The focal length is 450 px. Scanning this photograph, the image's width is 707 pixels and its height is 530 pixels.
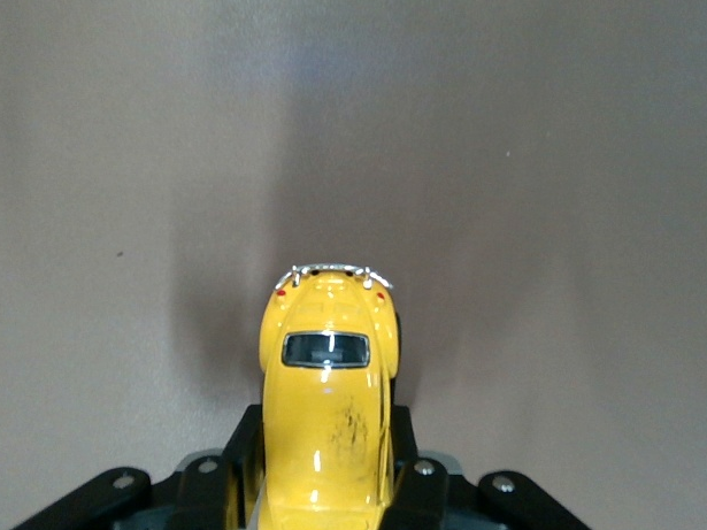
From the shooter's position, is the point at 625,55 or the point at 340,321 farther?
the point at 625,55

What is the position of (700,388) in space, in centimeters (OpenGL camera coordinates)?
(14.4, -5.1, -18.0)

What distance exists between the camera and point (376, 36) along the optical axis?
0.154 metres

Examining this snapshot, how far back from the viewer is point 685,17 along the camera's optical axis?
0.535 ft

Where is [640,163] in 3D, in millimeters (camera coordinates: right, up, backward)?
(110, 39, -168)

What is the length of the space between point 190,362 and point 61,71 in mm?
107

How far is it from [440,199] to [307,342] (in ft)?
0.235

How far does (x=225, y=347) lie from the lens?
162 mm

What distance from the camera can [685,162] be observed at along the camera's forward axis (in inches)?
6.66

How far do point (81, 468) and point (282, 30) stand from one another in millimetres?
172

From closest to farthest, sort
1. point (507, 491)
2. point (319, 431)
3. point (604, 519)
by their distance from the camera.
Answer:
point (507, 491), point (319, 431), point (604, 519)

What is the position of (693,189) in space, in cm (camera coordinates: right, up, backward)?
(13.3, 3.0, -17.0)

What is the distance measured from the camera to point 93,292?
156 millimetres

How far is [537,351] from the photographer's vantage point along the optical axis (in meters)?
0.172

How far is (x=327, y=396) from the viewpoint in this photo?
0.133 meters

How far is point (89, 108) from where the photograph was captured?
14.9 centimetres

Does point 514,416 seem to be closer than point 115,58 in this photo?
No

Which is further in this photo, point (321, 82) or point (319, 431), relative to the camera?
point (321, 82)

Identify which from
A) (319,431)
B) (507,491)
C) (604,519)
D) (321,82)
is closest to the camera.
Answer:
(507,491)

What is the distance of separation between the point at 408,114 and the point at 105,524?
14.7 cm

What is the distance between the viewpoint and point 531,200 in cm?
16.5

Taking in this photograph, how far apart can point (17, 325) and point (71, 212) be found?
0.044 metres

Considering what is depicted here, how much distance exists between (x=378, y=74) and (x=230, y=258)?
0.273ft
